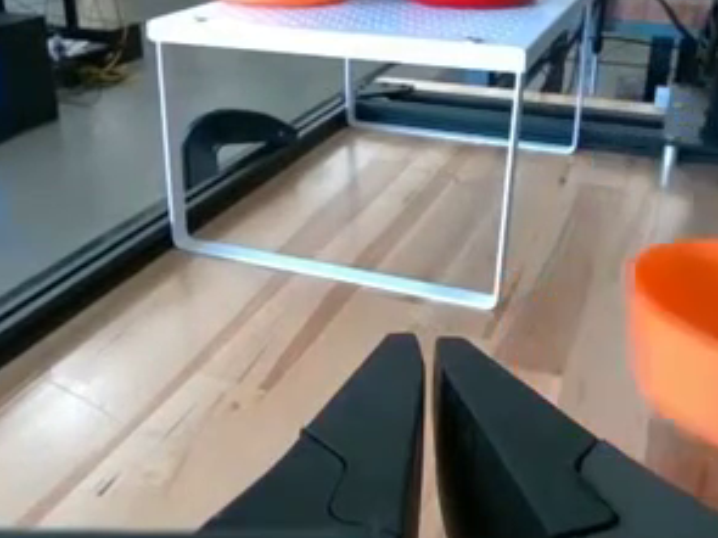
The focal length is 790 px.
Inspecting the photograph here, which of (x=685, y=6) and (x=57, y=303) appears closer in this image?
(x=57, y=303)

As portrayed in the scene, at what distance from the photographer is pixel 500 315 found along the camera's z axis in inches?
17.67

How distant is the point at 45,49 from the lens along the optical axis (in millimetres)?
3119

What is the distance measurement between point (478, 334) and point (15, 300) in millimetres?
257

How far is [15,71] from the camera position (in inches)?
119.44

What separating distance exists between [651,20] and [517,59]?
1043 millimetres

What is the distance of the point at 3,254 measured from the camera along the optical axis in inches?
89.17

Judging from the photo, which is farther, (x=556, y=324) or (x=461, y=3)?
(x=461, y=3)

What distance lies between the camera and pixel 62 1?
3.595 metres

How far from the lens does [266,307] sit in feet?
1.504

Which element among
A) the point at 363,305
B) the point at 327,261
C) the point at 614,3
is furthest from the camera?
the point at 614,3

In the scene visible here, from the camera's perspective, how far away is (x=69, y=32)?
139.03 inches

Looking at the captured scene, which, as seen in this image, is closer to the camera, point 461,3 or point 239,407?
point 239,407

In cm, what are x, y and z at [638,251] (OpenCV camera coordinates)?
(18.6, -1.1, 52.1)

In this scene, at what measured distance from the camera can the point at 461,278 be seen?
488 mm

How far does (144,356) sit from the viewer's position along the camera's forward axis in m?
0.415

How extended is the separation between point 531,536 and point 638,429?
0.319 metres

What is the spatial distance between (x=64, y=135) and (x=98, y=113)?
279 millimetres

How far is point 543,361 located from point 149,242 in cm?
25.9

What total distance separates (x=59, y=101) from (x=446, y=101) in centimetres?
311.7

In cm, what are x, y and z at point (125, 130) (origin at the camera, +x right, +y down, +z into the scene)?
(-93.4, -55.6, 315.1)

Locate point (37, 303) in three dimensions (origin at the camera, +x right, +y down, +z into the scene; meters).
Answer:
(-0.178, 0.019, 0.440)

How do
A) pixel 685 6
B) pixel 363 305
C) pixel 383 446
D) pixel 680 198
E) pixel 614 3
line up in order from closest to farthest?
pixel 383 446, pixel 363 305, pixel 680 198, pixel 685 6, pixel 614 3
